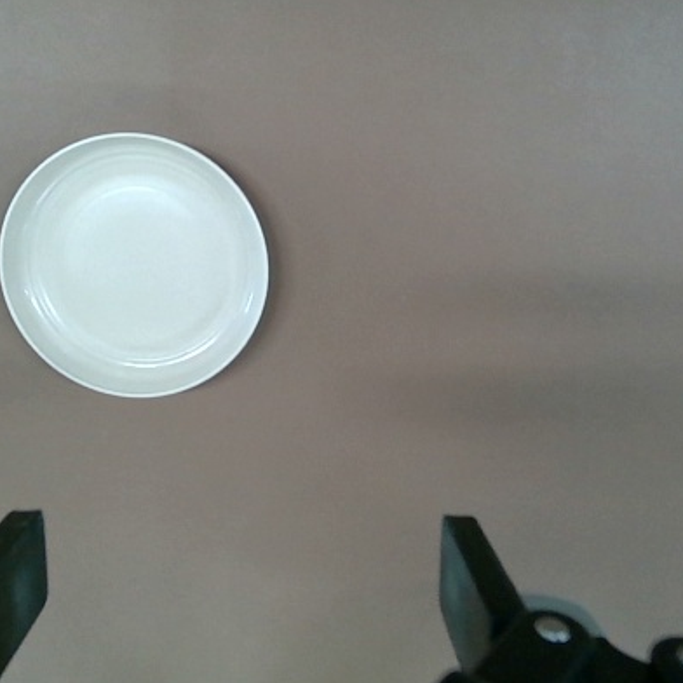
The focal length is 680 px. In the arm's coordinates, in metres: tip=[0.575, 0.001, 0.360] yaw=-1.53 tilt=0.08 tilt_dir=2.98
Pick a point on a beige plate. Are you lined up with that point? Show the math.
Beige plate: at (135, 265)
Where the gripper would land: (281, 273)
Gap right in the picture ~ -0.112 m
Gap up in the picture ~ 0.008 m
Picture right, in the arm's axes = (cos(yaw), sin(yaw)) = (cos(-1.53), sin(-1.53)) = (0.041, -0.999)
Picture up, in the arm's axes = (-sin(yaw), cos(yaw)) = (0.999, 0.041)
Move = gap right * picture right + gap up * picture up = -0.112 * (0.041, -0.999) + 0.008 * (0.999, 0.041) = (0.003, 0.112) m
Goal = tip + move = (0.575, 0.001) + (0.003, 0.112) = (0.578, 0.113) m
Length of the move = sqrt(0.003**2 + 0.112**2) = 0.112 m
Lined up (within 0.02 m)? 0.112 >= 0.02, so no
